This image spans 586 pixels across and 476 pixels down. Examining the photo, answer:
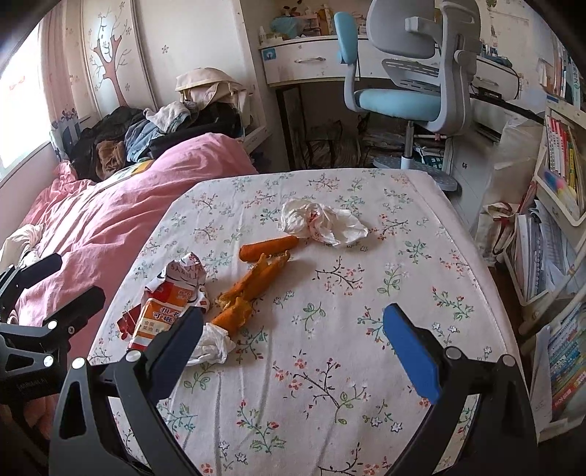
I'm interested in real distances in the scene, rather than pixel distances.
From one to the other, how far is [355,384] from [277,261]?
145 mm

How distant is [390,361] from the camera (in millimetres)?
160

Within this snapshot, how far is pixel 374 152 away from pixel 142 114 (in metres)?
1.277

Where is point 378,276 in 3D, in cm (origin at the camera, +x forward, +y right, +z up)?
(22.9, 9.1, -3.3)

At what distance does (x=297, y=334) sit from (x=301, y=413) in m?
0.075

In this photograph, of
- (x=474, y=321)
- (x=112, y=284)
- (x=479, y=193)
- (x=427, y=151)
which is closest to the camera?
(x=474, y=321)

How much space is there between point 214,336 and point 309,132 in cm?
135.7

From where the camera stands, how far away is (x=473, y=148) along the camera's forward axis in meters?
0.595

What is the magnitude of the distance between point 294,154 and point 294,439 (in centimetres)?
126.3

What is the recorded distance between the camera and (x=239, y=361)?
0.598ft

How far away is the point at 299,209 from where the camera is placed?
0.276m

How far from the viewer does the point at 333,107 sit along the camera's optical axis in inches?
49.56

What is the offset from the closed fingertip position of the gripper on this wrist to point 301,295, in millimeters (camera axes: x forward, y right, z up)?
(100, 8, -15)

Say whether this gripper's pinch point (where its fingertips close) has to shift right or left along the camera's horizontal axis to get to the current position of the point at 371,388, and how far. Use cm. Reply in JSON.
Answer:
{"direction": "right", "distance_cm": 6.2}

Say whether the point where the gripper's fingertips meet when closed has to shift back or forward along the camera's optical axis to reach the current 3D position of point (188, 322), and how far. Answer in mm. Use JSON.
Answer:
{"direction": "back", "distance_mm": 36}

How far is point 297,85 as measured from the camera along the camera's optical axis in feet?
3.865

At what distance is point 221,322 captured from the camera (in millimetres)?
195

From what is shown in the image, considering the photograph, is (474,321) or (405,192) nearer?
(474,321)

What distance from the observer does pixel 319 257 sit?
265 millimetres

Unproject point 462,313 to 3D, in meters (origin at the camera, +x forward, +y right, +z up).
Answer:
(0.171, 0.169, -0.067)

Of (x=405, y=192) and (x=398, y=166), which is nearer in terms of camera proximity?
(x=405, y=192)

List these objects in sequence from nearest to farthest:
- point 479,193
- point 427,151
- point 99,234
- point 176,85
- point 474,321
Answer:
point 474,321
point 99,234
point 479,193
point 176,85
point 427,151

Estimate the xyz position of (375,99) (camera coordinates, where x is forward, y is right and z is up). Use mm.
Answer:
(525, 240, 426)

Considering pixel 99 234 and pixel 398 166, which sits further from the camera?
pixel 398 166

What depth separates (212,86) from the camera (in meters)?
0.710

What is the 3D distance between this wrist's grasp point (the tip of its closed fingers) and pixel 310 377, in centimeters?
8.2

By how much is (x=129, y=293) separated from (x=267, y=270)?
0.213m
